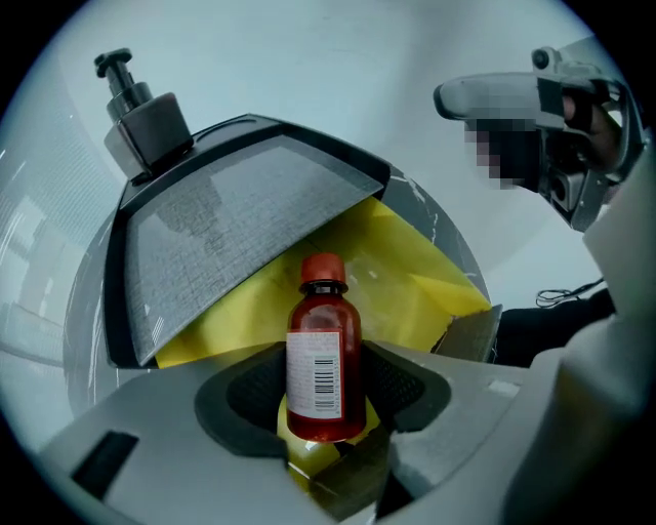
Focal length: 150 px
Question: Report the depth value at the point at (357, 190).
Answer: 4.1 in or so.

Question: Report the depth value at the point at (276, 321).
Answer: 4.4 in or so.

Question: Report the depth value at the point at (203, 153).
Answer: 4.3 in or so.

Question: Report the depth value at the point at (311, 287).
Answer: 3.9 in or so.

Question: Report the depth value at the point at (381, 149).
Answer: 13.5 in or so.

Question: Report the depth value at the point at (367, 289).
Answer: 5.1 in or so.

